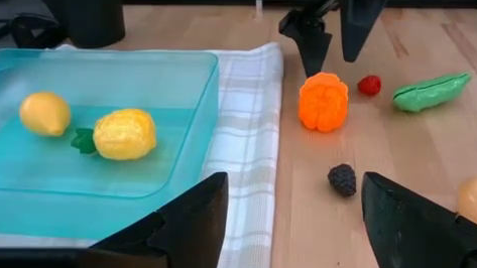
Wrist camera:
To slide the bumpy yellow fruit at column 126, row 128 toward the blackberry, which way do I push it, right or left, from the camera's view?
Right

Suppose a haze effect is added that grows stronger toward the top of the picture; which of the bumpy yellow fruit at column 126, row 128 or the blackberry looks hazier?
The bumpy yellow fruit

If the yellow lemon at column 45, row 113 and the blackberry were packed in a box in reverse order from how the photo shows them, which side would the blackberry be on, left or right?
Left

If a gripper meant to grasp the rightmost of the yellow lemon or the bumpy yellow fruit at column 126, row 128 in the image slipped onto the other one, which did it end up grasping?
The yellow lemon

